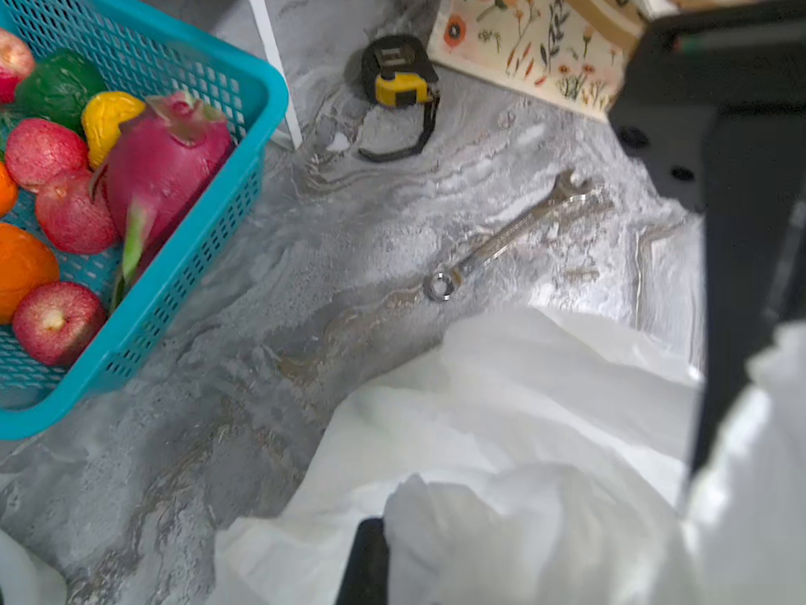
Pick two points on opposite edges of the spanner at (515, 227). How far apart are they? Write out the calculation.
Real size ≈ 17.2 cm
Edges: (426, 294), (579, 180)
Size in pixels = √((579 - 426)² + (294 - 180)²) = 191 px
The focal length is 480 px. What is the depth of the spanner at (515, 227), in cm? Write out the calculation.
Distance = focal length · real size / size in pixels = 480 · 17.2 / 191 = 43.2 cm
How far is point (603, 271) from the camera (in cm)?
39.9
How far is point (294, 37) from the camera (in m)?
0.485
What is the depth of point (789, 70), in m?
0.088
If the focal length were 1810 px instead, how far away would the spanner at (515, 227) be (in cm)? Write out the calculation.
Distance = focal length · real size / size in pixels = 1810 · 17.2 / 191 = 163.0 cm
